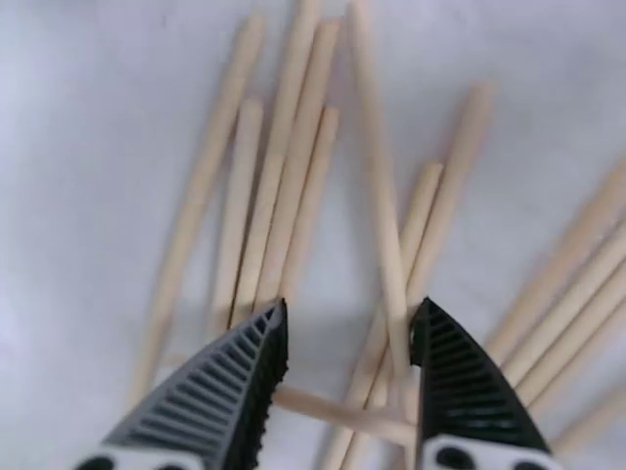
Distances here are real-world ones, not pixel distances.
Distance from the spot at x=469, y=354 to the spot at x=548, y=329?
48 millimeters
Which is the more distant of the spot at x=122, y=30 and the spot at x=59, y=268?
the spot at x=59, y=268
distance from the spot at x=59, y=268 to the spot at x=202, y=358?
65 millimeters
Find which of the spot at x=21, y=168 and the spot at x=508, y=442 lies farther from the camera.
the spot at x=21, y=168
